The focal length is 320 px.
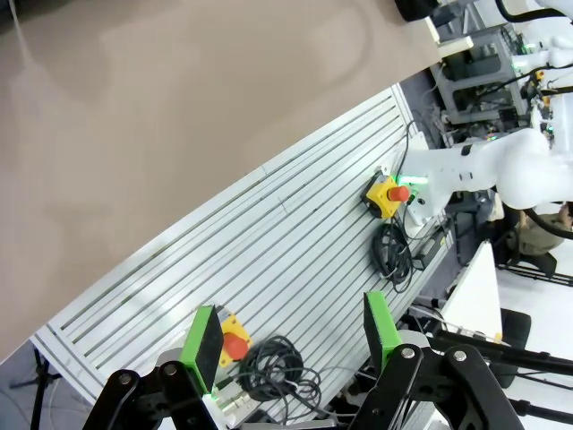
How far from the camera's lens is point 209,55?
0.406 meters

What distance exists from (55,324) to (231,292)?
1.075 feet

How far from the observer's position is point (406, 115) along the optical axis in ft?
2.884

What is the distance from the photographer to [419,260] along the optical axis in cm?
87.8

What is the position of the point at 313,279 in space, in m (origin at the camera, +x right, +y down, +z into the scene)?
(0.055, 0.128, 0.705)

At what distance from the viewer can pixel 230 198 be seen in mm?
586

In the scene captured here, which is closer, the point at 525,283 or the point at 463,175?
the point at 463,175

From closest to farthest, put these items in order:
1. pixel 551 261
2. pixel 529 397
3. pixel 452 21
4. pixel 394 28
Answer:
pixel 394 28
pixel 529 397
pixel 551 261
pixel 452 21

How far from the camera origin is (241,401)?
0.545 meters

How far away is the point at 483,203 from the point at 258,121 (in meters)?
1.873

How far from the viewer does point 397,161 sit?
0.848 m

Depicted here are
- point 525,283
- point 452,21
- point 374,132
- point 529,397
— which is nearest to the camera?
point 374,132

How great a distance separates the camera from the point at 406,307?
89.4 cm

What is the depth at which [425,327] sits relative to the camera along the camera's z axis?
0.850 m

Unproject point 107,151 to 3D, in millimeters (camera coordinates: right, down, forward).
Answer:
(-216, -82, 341)

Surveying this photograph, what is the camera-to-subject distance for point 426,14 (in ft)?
2.079

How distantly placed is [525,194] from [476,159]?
0.490ft

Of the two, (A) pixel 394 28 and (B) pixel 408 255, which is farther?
(B) pixel 408 255

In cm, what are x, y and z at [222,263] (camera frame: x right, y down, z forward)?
(-12.1, 7.9, 58.3)

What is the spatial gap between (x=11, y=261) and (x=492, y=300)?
144.7 centimetres

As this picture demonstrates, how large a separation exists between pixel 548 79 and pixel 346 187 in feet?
9.150

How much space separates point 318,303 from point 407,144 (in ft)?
1.654

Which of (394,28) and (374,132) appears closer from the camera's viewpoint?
(394,28)
